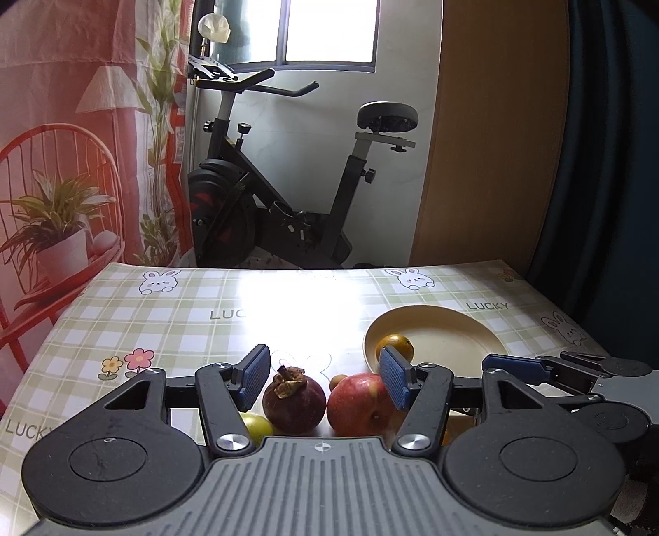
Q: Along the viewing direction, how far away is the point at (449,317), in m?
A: Estimated at 0.417 metres.
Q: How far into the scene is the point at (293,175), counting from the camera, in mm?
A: Somewhere near 1383 millimetres.
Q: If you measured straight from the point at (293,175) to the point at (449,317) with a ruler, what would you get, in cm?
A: I get 115.1 centimetres.
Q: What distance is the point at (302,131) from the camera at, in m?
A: It's about 1.274 metres away.
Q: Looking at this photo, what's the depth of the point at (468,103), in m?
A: Approximately 0.537 metres.
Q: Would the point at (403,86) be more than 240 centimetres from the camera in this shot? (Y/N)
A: N
